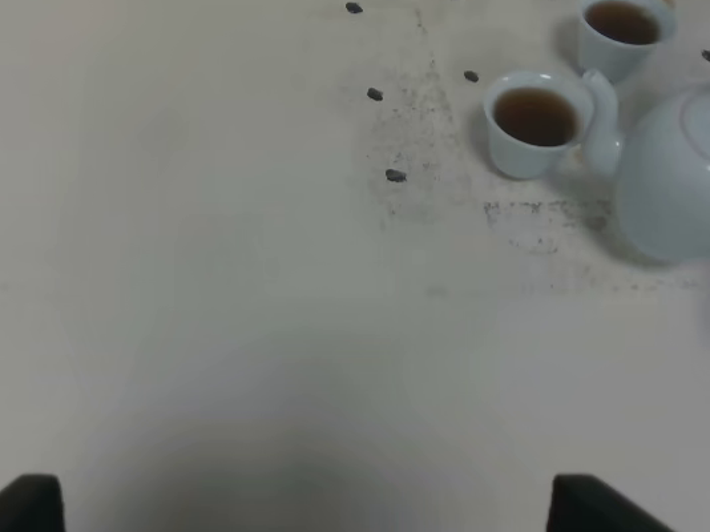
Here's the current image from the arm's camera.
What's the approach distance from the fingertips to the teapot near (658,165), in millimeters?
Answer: 237 millimeters
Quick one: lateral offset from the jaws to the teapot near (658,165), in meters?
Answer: 0.15 meters to the right
